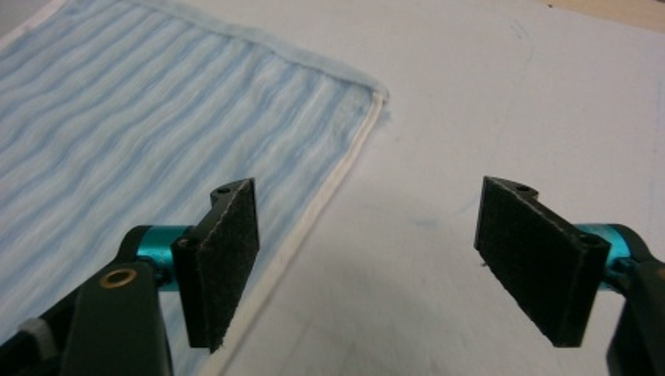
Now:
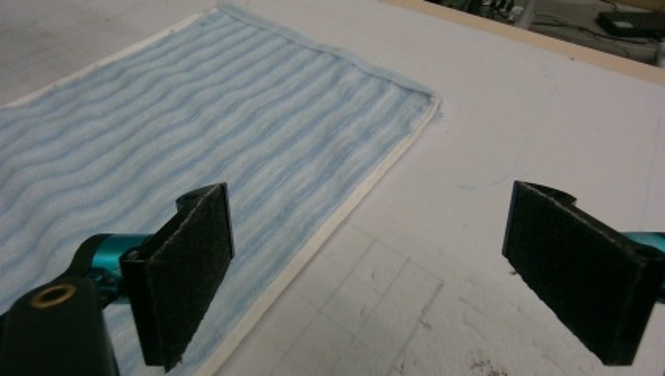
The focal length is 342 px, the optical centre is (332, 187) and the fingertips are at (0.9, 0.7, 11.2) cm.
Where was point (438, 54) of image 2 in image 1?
[381, 23]
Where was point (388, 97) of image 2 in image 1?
[318, 97]
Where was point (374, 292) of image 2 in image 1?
out of view
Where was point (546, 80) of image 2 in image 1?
[519, 43]
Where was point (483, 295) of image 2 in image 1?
out of view
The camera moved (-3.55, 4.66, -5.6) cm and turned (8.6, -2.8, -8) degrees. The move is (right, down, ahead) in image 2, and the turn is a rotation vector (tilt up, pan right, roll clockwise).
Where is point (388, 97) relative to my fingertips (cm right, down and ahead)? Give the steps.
Same point in image 1: (318, 97)
Lens distortion: small
Without the rotation = (318, 97) rotated by (-8.6, 2.8, 8) degrees = (344, 150)
Parallax in y = 150 − 97 = 53 px
Pixels from centre = 150 − 187 = -37 px
Depth = (focal length × move down − pixels from centre × move ahead) / parallax = (342 × 4.66 − (-37) × (-5.6)) / 53 = (1593.72 − 207.2) / 53 = 1386.52 / 53 = 26.2 cm
Right of the camera = (x − centre x) × depth / focal length = (388 − 332) × 26.2 / 342 = 4.3 cm
Down from the camera = (y − centre y) × depth / focal length = (97 − 187) × 26.2 / 342 = -6.9 cm
Offset = (right, down, depth) − fingertips = (4.3, -6.9, 26.2) − (0.9, 0.7, 11.2) = (3.4, -7.6, 15.0) cm
Between the fingers? no
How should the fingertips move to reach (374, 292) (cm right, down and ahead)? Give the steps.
Same point in image 1: out of view, so can't triangulate
Estimated depth ≈ 16.3 cm
Right of the camera = (x − centre x) × depth / focal length = (374 − 332) × 16.3 / 342 = 2.0 cm
Down from the camera = (y − centre y) × depth / focal length = (292 − 187) × 16.3 / 342 = 5.0 cm
Offset = (right, down, depth) − fingertips = (2.0, 5.0, 16.3) − (0.9, 0.7, 11.2) = (1.1, 4.3, 5.1) cm
Between the fingers? no
